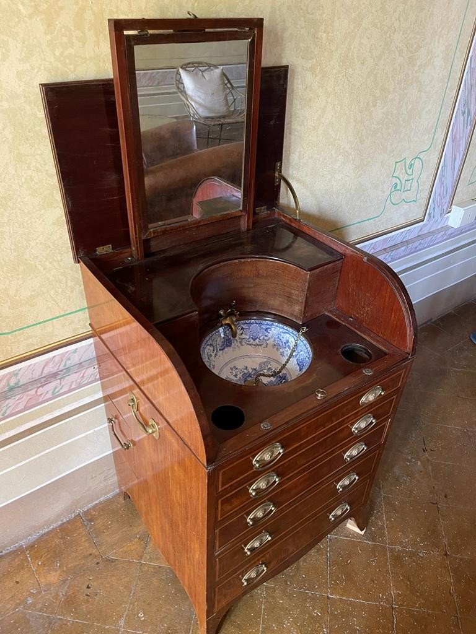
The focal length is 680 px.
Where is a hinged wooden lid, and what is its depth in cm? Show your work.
Position in the image: (103, 157)
Endpoints: (57, 170), (284, 127)
Size in pixels = √((284 − 57)² + (170 − 127)²) = 231 px
Actual size ≈ 54.9 cm
Distance from the camera = focal length × actual size ÷ size in pixels = 680 × 54.9 ÷ 231 = 161.6 cm
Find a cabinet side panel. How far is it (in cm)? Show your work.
Position in the image: (157, 459)
Endpoints: (88, 274), (203, 616)
Size in pixels = √((203 − 88)² + (616 − 274)²) = 361 px
Actual size ≈ 88.5 cm
Distance from the camera = focal length × actual size ÷ size in pixels = 680 × 88.5 ÷ 361 = 166.7 cm
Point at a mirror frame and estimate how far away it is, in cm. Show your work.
Position in the image: (131, 114)
Endpoints: (142, 257), (186, 20)
Size in pixels = √((186 − 142)² + (257 − 20)²) = 241 px
Actual size ≈ 55.7 cm
Distance from the camera = focal length × actual size ÷ size in pixels = 680 × 55.7 ÷ 241 = 157.2 cm
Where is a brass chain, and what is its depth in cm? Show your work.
Position in the image: (284, 364)
Endpoints: (256, 385), (307, 328)
Size in pixels = √((307 − 256)² + (385 − 328)²) = 76 px
Actual size ≈ 19.6 cm
Distance from the camera = focal length × actual size ÷ size in pixels = 680 × 19.6 ÷ 76 = 175.4 cm
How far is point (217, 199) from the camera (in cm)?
180.2
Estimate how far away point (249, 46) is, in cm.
162.6
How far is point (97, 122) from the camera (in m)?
1.561
